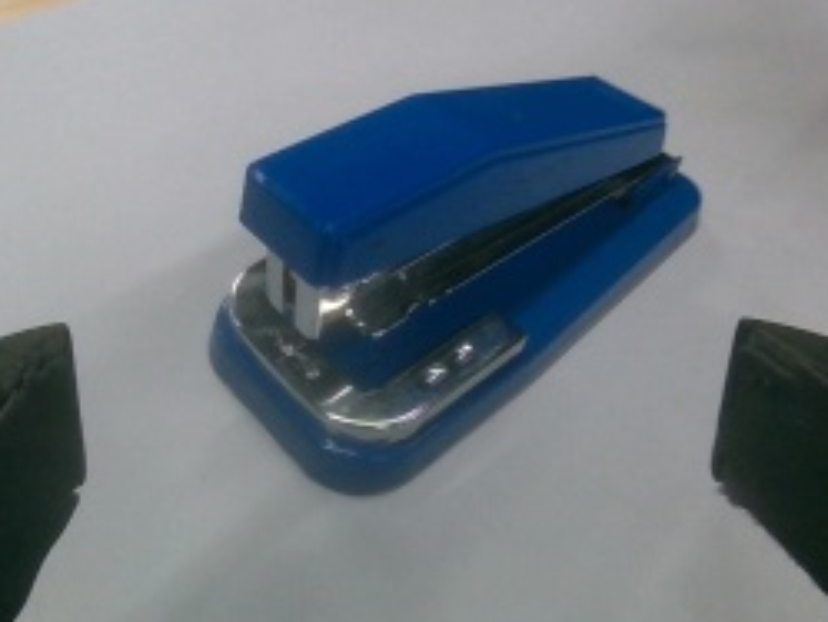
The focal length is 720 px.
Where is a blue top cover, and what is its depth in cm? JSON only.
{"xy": [457, 157], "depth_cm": 12.8}
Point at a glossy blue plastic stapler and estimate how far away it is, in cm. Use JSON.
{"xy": [463, 217], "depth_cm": 13.6}
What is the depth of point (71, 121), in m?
0.224
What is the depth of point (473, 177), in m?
0.130
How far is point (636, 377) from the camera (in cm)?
16.7
